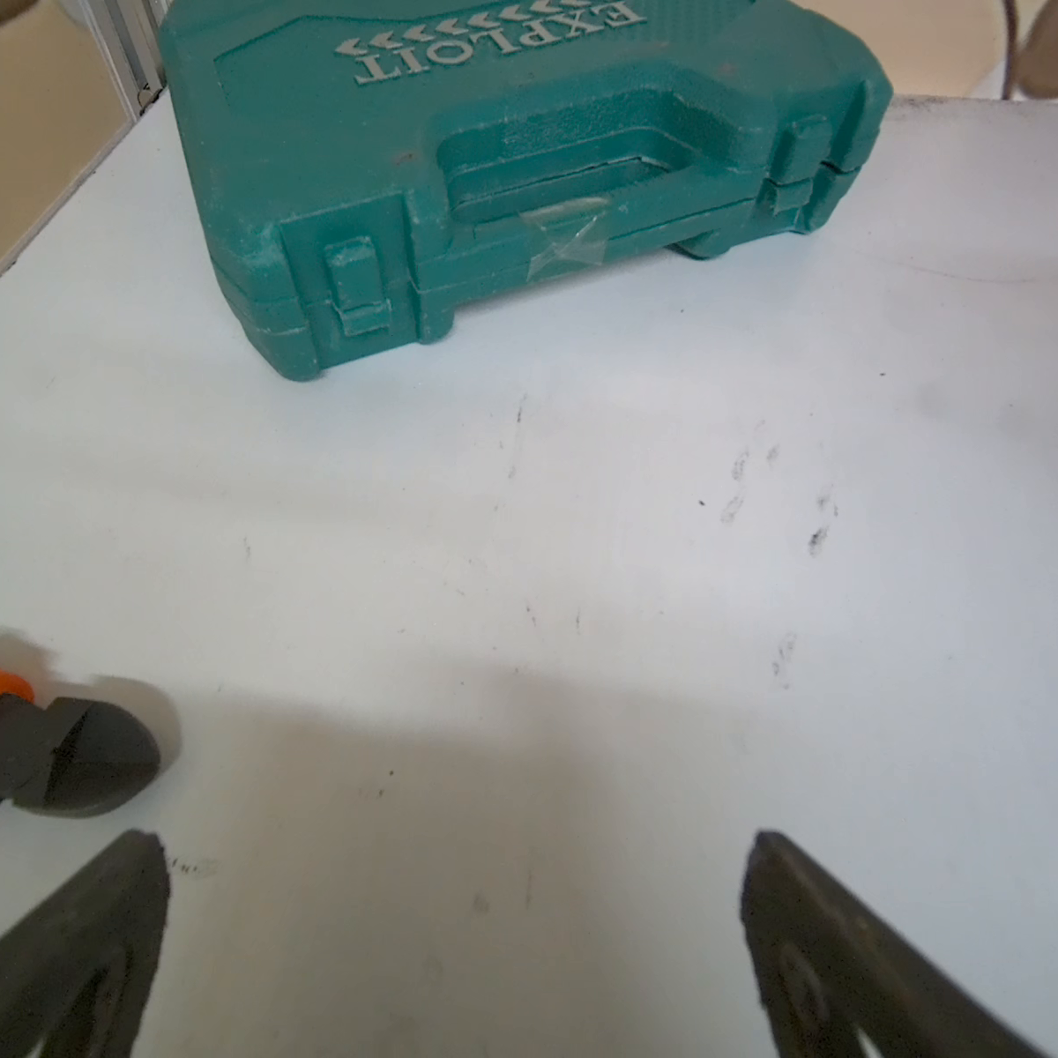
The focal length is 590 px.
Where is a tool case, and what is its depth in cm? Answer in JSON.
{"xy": [430, 156], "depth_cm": 18.3}
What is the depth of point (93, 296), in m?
0.243
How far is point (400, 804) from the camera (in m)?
0.138
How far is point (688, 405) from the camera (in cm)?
19.8
